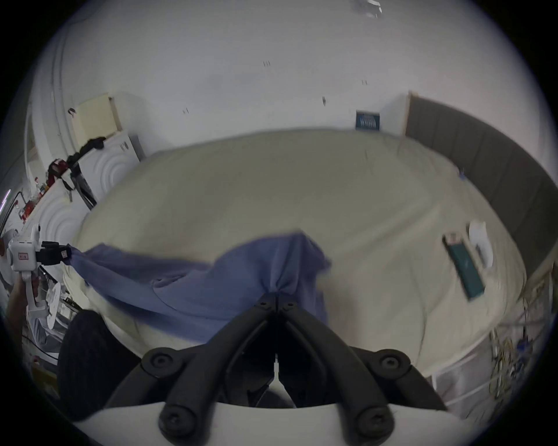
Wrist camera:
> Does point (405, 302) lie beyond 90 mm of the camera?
Yes
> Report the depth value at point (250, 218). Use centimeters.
36
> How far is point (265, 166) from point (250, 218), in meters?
0.25
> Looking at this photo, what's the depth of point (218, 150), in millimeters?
744
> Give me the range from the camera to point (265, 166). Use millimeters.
530
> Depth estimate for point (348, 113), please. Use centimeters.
87
